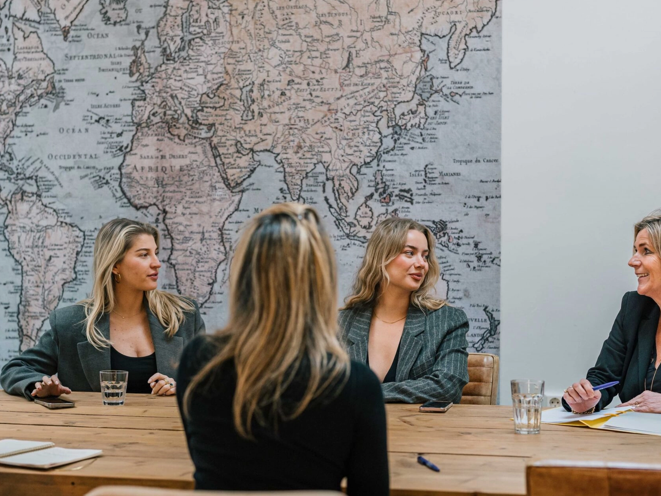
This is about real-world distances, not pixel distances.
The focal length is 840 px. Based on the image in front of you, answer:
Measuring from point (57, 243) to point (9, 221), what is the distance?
27 centimetres

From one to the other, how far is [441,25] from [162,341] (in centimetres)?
183

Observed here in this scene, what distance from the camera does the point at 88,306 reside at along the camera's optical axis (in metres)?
3.29

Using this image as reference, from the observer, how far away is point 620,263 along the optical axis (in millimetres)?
3667

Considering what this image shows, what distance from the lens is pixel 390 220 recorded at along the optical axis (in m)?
3.36

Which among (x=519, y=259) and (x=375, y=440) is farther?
(x=519, y=259)

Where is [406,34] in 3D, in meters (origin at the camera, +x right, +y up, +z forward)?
(0.34, 0.94, 3.80)

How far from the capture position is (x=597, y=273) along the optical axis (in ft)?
12.1

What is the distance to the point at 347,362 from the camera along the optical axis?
1529mm

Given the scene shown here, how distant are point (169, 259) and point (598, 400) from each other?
6.87 feet

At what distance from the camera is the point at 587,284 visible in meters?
3.69

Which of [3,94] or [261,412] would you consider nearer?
[261,412]

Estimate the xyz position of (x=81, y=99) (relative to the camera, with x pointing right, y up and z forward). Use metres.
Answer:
(-1.19, 0.71, 4.00)

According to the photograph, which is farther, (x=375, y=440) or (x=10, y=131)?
(x=10, y=131)

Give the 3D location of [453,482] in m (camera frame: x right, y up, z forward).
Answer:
(0.26, -0.50, 1.79)

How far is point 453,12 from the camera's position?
3.76m

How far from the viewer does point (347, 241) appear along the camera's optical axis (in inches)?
152

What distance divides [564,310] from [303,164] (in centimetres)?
132

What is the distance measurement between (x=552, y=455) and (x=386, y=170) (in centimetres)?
202

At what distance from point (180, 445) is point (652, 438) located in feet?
3.95

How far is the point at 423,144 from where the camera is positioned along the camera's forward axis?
149 inches
